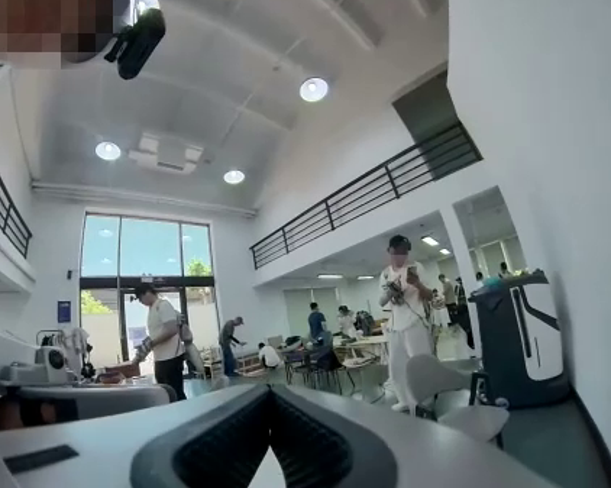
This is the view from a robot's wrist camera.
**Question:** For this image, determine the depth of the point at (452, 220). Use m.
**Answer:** Roughly 3.112 metres.

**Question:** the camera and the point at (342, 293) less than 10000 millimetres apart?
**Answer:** Yep.

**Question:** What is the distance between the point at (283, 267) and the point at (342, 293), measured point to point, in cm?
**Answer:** Roughly 270.6 centimetres.

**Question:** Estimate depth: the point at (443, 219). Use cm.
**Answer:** Roughly 321.1 centimetres.

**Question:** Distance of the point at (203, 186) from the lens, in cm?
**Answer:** Roughly 590.4 centimetres.

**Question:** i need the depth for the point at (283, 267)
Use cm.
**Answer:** Roughly 566.6 centimetres.

